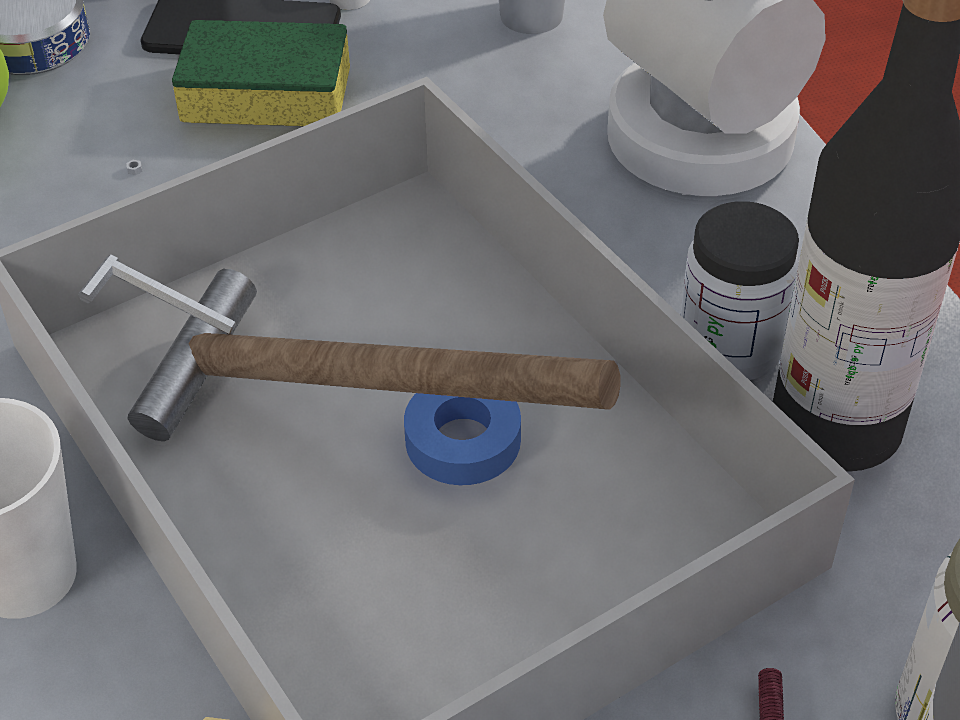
From the viewpoint of this photo, the spot at (143, 382) is 92.0 cm away.
The hammer near (353, 367) has a depth from the camera of 83.5 cm.
Of the sponge near (261, 72) and the hex key near (154, 289), the camera is farther from the sponge.
In camera coordinates, the spot at (154, 537) has a depth of 78.8 cm.
